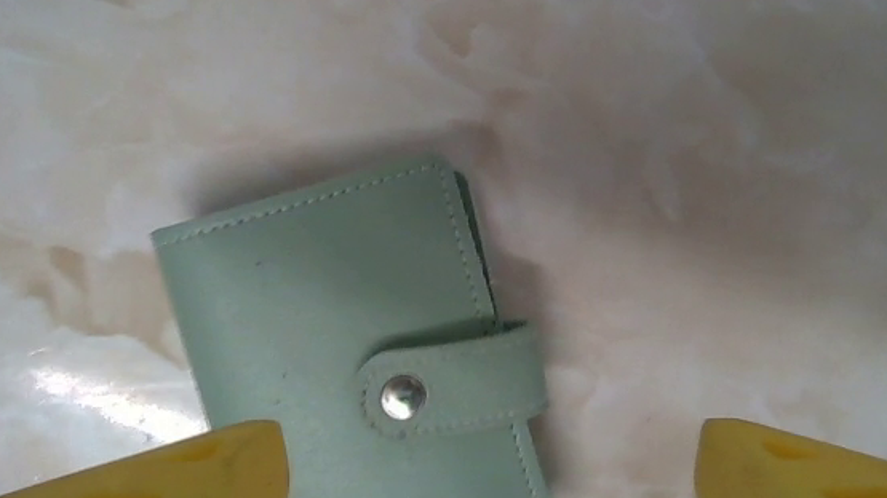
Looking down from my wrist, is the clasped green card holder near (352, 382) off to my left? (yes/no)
Yes.

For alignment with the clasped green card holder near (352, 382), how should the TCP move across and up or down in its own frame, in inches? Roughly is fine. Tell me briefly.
You'd move 1 in left and 1 in down.

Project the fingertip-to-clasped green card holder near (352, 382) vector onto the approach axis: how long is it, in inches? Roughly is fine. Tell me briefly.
2 in in the pointing direction.

